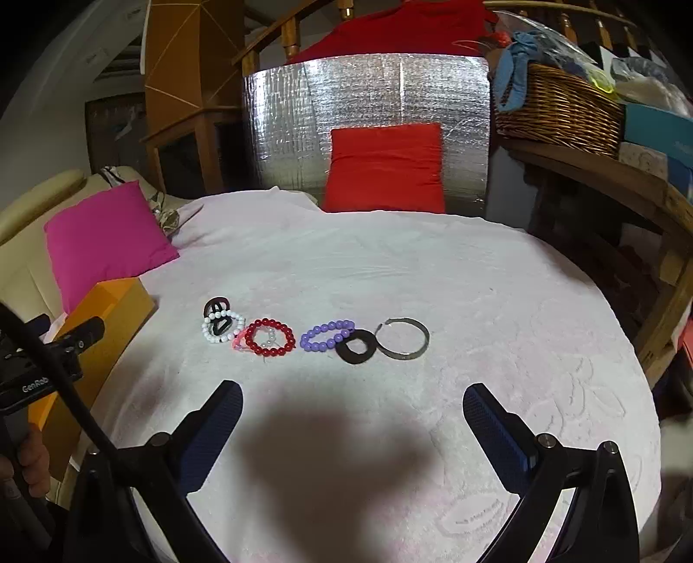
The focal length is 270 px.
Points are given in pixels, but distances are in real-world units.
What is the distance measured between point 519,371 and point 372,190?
710mm

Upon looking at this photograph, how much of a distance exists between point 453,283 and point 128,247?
0.761 m

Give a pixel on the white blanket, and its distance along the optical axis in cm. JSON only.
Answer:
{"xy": [389, 282], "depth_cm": 39.2}

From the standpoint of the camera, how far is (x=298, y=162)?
1000 millimetres

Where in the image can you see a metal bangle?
(402, 338)

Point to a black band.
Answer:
(355, 345)

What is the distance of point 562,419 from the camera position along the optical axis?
0.611 feet

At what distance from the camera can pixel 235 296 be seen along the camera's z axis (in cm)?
39.7

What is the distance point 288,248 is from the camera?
52.5cm

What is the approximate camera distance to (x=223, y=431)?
82 millimetres

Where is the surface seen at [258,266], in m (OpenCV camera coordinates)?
(-0.172, -0.073, 0.472)

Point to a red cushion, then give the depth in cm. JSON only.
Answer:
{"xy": [385, 167], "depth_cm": 79.2}

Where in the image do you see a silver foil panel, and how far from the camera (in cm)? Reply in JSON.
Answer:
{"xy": [367, 95], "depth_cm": 76.8}

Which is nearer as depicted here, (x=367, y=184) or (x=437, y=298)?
(x=437, y=298)

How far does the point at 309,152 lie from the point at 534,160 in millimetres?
849

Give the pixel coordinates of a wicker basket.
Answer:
(558,113)

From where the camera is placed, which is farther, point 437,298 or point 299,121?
point 299,121

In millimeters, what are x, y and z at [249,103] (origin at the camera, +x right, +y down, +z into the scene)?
(-443, -880, 846)

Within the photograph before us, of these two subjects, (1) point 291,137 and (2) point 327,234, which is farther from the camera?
(1) point 291,137

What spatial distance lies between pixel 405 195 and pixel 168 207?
0.871 m

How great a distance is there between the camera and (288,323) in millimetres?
332

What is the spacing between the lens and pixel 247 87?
79.5 centimetres

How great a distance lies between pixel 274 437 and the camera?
0.683 ft
